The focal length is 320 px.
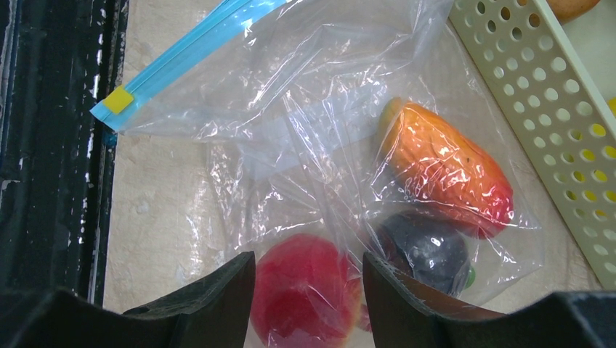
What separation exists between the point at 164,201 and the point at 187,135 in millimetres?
53

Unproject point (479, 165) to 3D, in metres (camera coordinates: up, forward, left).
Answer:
(0.008, 0.200, -0.106)

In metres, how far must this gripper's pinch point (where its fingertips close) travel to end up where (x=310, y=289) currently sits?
0.037

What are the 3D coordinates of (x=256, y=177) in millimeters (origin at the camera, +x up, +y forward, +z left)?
(1, 241, 44)

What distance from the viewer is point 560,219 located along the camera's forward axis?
25.0 centimetres

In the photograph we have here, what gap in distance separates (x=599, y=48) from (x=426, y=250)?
23.8 cm

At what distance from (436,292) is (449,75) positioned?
0.211m

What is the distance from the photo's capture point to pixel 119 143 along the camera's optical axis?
23.9 cm

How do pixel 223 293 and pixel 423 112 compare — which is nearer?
pixel 223 293

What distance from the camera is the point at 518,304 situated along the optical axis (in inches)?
9.65

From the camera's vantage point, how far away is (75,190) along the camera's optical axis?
231 mm

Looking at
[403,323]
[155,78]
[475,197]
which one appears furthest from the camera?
[475,197]

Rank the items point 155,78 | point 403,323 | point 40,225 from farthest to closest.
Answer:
point 40,225 → point 155,78 → point 403,323

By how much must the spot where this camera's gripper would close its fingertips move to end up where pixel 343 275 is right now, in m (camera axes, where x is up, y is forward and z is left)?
(-0.019, 0.032, -0.019)

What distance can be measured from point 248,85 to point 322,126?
6.6cm

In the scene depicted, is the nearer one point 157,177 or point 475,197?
point 475,197

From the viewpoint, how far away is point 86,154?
0.233 meters

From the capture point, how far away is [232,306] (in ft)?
0.342

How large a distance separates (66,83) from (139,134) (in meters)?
0.065

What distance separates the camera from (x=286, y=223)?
0.786 feet

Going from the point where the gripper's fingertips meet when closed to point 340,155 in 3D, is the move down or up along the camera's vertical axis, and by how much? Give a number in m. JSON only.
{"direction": "up", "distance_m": 0.053}

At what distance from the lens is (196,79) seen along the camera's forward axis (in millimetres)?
244

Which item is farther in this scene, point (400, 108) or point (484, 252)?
point (484, 252)

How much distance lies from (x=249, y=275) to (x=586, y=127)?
21.0cm

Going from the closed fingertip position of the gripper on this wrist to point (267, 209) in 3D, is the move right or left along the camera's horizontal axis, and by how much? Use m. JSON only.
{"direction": "left", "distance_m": 0.032}

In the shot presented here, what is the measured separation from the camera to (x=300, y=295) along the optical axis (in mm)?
172

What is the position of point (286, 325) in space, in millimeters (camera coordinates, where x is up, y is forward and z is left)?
(-80, 170, 15)
